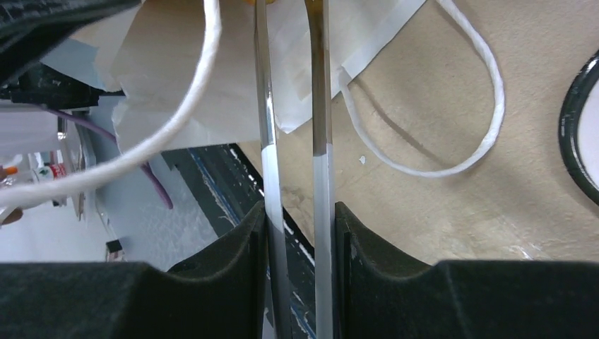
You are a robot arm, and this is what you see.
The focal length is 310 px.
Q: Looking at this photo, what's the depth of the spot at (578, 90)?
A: Approx. 120 mm.
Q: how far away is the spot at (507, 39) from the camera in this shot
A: Approx. 147 mm.
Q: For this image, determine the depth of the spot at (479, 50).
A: Approx. 156 mm.
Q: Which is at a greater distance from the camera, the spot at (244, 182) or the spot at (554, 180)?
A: The spot at (244, 182).
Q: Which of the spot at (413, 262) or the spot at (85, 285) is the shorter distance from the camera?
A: The spot at (85, 285).
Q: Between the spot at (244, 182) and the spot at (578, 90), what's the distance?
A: Approx. 267 mm.
